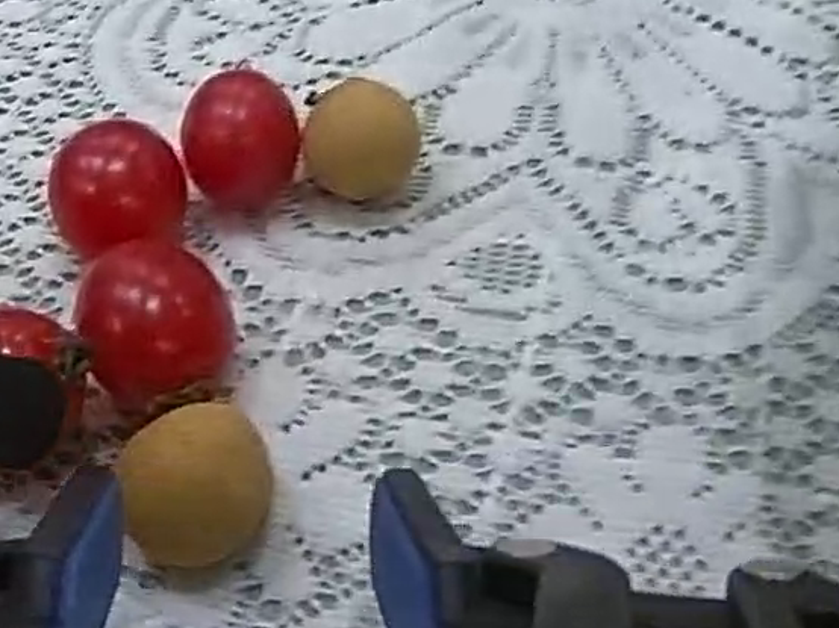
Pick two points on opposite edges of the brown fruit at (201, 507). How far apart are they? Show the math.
Actual span ≈ 2.8 cm
Endpoints: (180, 406), (214, 570)
Span in the image = √((214 - 180)² + (570 - 406)²) = 167 px
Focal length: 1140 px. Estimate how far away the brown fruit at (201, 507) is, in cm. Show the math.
Depth = focal length × actual span / span in the image = 1140 × 2.8 / 167 = 19.1 cm
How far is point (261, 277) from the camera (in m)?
0.239
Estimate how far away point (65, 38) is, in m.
0.312
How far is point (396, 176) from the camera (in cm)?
24.0
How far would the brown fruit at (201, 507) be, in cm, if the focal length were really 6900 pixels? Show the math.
Depth = focal length × actual span / span in the image = 6900 × 2.8 / 167 = 115.7 cm
